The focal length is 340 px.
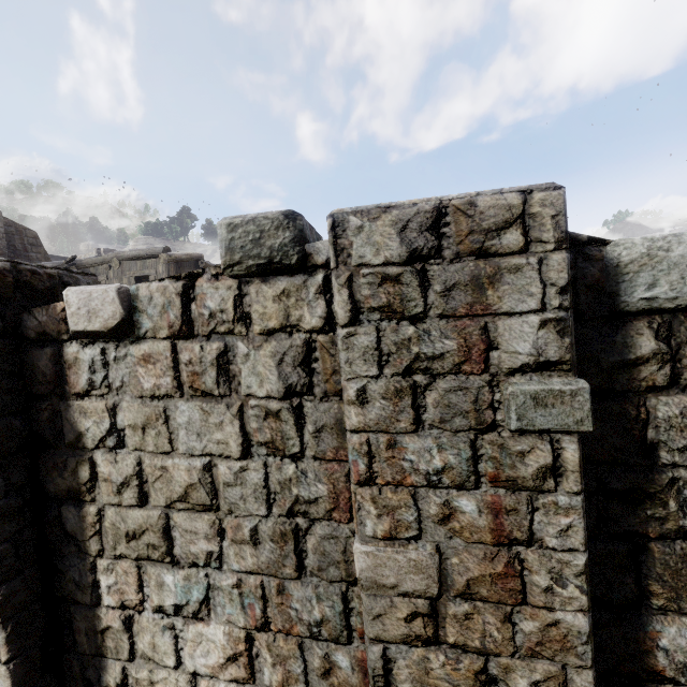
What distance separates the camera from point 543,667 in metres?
1.97

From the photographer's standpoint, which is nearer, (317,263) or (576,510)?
(576,510)

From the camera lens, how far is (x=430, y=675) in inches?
82.5

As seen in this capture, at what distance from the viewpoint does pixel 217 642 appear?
284 cm

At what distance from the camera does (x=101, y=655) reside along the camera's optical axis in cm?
309

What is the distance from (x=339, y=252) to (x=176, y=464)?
218cm

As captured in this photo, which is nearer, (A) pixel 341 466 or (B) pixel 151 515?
(A) pixel 341 466

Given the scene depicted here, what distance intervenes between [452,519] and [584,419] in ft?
3.01

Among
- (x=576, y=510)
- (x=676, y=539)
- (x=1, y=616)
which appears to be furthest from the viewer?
(x=1, y=616)

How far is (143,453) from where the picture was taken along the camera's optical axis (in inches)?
113

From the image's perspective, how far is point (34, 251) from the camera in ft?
73.1

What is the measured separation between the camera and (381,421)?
2057mm

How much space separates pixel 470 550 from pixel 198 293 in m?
2.56

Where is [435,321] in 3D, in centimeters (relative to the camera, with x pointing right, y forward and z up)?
(52, 196, 13)

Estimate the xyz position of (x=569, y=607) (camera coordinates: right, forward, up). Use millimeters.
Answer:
(1264, 1921, -1474)

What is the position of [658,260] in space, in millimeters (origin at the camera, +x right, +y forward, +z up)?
(1874, 2043, 495)

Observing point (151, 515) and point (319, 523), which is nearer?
point (319, 523)

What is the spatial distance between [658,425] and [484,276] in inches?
58.6

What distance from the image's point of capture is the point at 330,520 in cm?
258

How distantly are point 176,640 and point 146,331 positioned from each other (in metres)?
2.63

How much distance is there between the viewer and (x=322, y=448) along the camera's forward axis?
2.56 m

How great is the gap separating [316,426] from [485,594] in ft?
4.74

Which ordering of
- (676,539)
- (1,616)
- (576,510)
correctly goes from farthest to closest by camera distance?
1. (1,616)
2. (676,539)
3. (576,510)
